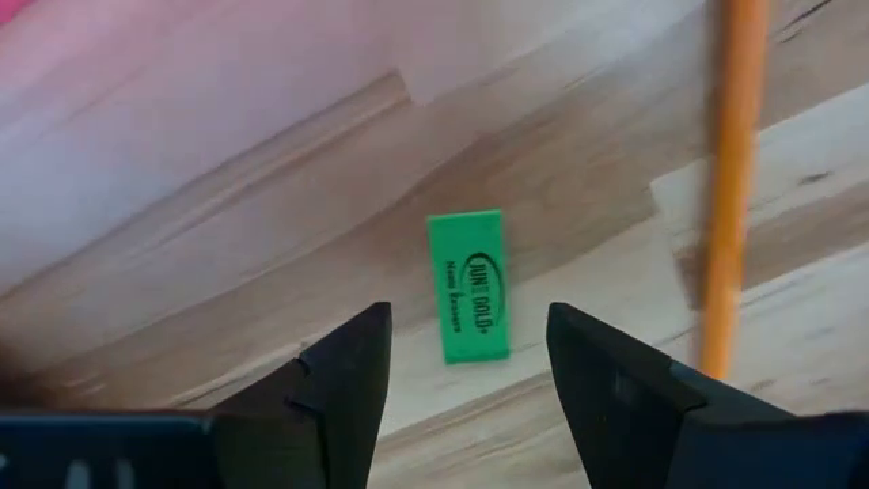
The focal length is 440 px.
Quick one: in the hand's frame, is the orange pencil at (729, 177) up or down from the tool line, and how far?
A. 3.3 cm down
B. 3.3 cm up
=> B. 3.3 cm up
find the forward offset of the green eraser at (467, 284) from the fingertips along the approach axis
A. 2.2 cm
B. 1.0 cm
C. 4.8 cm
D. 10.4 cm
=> A. 2.2 cm
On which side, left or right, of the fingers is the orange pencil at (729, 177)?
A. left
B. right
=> B. right
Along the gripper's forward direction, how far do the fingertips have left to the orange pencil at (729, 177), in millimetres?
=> 22 mm.
